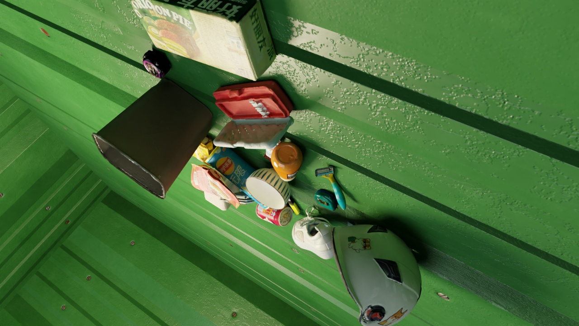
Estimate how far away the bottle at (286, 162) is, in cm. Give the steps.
Opposite edges: (286, 142), (286, 181)
Real size ≈ 8.7 cm
Size in the image = 181 - 142 = 39 px
Focal length ≈ 420 px
Distance from the camera = focal length * real size / size in the image = 420 * 8.7 / 39 = 93.7 cm
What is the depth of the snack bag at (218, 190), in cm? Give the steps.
Opposite edges: (191, 164), (239, 204)
Real size ≈ 16.9 cm
Size in the image = sqrt((239 - 191)^2 + (204 - 164)^2) = 62 px
Distance from the camera = focal length * real size / size in the image = 420 * 16.9 / 62 = 114.5 cm
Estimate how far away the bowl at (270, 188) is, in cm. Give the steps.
Opposite edges: (251, 173), (285, 205)
Real size ≈ 11.7 cm
Size in the image = sqrt((285 - 251)^2 + (205 - 173)^2) = 47 px
Distance from the camera = focal length * real size / size in the image = 420 * 11.7 / 47 = 104.6 cm
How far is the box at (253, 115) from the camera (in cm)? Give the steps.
Opposite edges: (216, 104), (293, 105)
Real size ≈ 14.8 cm
Size in the image = sqrt((293 - 216)^2 + (105 - 104)^2) = 77 px
Distance from the camera = focal length * real size / size in the image = 420 * 14.8 / 77 = 80.7 cm
